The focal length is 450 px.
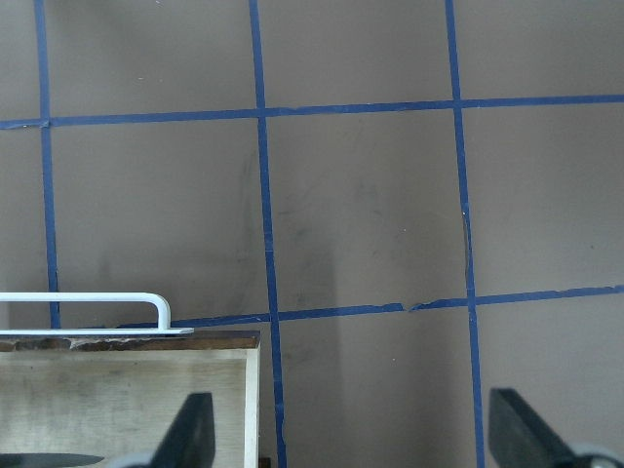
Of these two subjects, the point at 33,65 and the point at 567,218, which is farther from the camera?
the point at 567,218

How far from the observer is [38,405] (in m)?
0.387

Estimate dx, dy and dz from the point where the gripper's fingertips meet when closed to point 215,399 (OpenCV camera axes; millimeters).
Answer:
(-101, 89, 241)

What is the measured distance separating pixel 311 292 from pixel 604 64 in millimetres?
467

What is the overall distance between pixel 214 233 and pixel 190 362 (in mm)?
166

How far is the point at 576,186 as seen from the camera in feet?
1.835

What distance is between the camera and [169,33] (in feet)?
1.713

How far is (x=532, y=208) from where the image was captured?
55.4 centimetres

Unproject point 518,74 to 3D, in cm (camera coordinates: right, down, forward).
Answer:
(24.8, -19.4, 55.6)

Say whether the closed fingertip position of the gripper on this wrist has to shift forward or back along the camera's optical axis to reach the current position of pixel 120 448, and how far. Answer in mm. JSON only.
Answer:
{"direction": "forward", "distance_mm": 227}

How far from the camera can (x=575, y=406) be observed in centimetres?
55.3

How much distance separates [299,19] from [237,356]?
0.393 metres

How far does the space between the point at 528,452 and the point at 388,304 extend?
0.421m

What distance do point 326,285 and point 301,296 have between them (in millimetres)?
32

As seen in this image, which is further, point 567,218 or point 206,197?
point 567,218

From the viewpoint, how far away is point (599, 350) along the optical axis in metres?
0.557

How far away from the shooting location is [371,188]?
53.8 centimetres

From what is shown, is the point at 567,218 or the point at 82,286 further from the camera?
the point at 567,218

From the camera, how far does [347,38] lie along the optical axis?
0.539m

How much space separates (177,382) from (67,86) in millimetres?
358

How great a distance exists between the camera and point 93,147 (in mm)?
512

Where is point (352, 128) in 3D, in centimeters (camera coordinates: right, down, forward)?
(4.1, -12.3, 53.8)

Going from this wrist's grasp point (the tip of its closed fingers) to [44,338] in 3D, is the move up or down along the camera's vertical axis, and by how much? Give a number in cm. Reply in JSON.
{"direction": "down", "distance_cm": 2.4}

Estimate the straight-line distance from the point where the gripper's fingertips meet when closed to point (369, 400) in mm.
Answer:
401

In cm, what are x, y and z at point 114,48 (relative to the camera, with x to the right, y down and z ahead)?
(-23.3, -21.0, 51.7)
